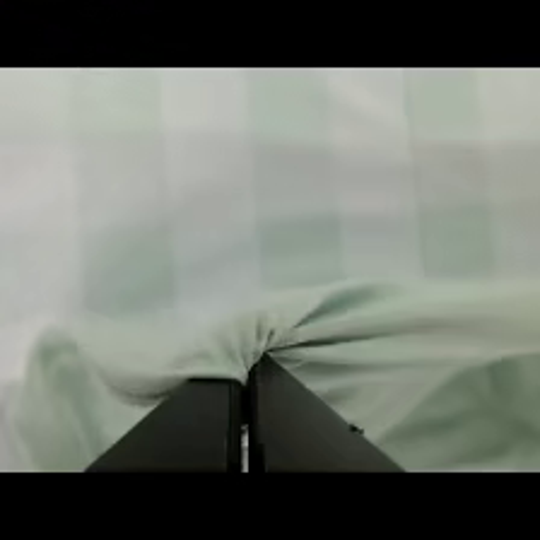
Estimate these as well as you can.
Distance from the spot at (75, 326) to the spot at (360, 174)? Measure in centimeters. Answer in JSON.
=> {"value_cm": 14.2}
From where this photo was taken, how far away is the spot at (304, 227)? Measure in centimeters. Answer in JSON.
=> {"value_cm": 25.8}
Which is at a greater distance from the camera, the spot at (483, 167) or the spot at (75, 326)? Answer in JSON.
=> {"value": "spot at (483, 167)"}
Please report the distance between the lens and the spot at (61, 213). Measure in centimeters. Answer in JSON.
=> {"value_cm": 24.0}
